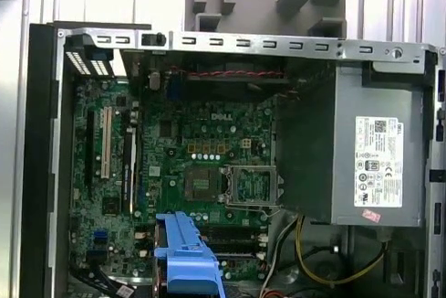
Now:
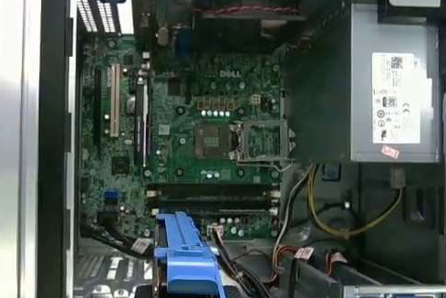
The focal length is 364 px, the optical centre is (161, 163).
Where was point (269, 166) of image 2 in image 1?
[258, 211]
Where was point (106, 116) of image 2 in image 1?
[97, 157]
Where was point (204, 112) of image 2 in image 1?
[195, 155]
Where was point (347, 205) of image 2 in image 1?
[335, 249]
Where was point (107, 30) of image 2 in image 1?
[100, 73]
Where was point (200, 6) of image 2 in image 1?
[185, 68]
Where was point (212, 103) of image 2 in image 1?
[202, 146]
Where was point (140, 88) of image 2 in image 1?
[129, 136]
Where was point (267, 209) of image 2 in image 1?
[254, 254]
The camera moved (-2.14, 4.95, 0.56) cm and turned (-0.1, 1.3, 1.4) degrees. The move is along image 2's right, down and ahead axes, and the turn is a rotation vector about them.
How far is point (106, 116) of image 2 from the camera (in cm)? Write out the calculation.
Match in image 1: (97, 157)
Lens distortion: small
Corrected for the turn = (97, 157) rotated by (0.1, -1.3, -1.4) degrees = (88, 158)
Disparity in y = 158 - 116 = 42 px
Pixels from centre = 158 - 163 = -5 px
Depth = (focal length * move down - pixels from centre * move ahead) / disparity = (364 * 4.95 - (-5) * 0.56) / 42 = (1801.8 - (-2.8)) / 42 = 1804.6 / 42 = 43.0 cm
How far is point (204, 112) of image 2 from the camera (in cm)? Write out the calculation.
Match in image 1: (195, 155)
Lens distortion: small
Corrected for the turn = (195, 155) rotated by (0.1, -1.3, -1.4) degrees = (186, 154)
Disparity in y = 154 - 112 = 42 px
Pixels from centre = 154 - 163 = -9 px
Depth = (focal length * move down - pixels from centre * move ahead) / disparity = (364 * 4.95 - (-9) * 0.56) / 42 = (1801.8 - (-5.04)) / 42 = 1806.84 / 42 = 43.0 cm
